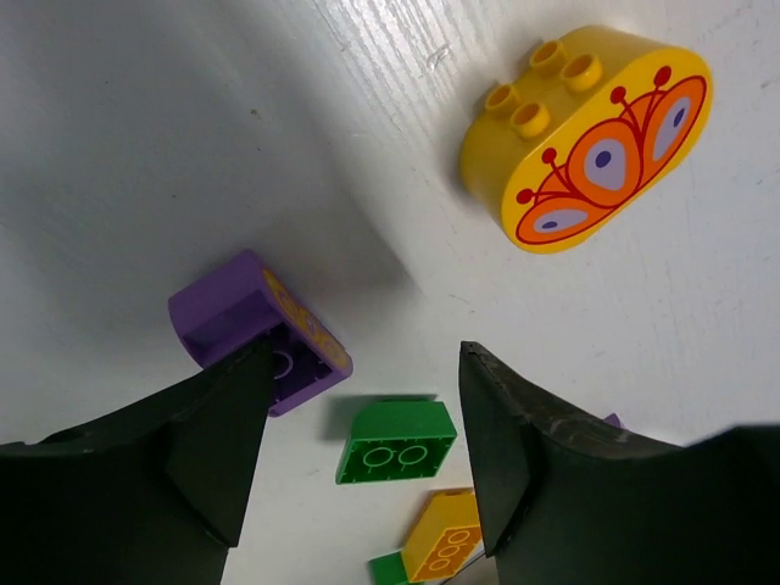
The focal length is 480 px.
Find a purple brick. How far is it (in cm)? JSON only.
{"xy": [239, 304], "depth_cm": 14.4}
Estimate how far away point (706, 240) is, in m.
0.204
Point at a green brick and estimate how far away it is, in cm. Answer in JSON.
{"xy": [402, 439], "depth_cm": 19.5}
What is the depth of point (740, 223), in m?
0.202
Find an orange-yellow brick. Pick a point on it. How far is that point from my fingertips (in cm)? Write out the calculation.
Where the fingertips would meet: at (363, 351), depth ≈ 14.9 cm
Orange-yellow brick: at (445, 536), depth ≈ 27.0 cm
Forward = object depth - fingertip depth = 27.0 - 14.9 = 12.1 cm
Right of the fingertips ≈ 4.2 cm
Down from the fingertips ≈ 11.9 cm
Distance = √(forward² + right² + down²) = √(12.1² + 4.2² + 11.9²) = 17.5 cm
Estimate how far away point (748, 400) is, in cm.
30.7
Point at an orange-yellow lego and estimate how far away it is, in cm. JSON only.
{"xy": [605, 112], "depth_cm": 11.8}
